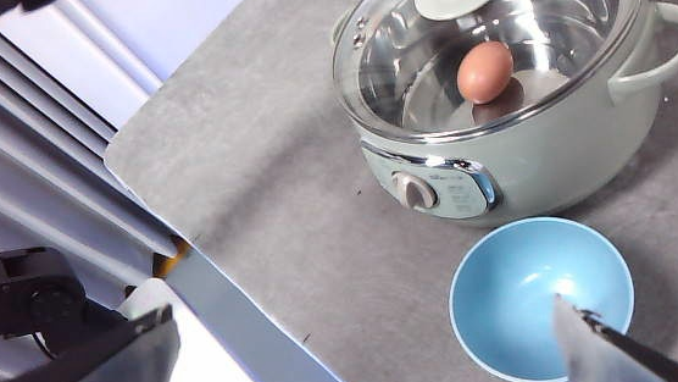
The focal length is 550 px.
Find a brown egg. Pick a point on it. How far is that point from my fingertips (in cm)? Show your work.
Where the fingertips would meet: pixel (371, 319), depth ≈ 13.4 cm
Brown egg: pixel (485, 68), depth ≈ 45.8 cm
Forward = object depth - fingertip depth = 45.8 - 13.4 = 32.4 cm
Right of the fingertips ≈ 9.5 cm
Down from the fingertips ≈ -14.6 cm
Straight-line distance = √(forward² + right² + down²) = √(32.4² + 9.5² + (-14.6)²) = 36.8 cm
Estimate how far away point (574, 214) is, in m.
0.448
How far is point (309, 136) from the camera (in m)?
0.654
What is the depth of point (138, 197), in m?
0.744
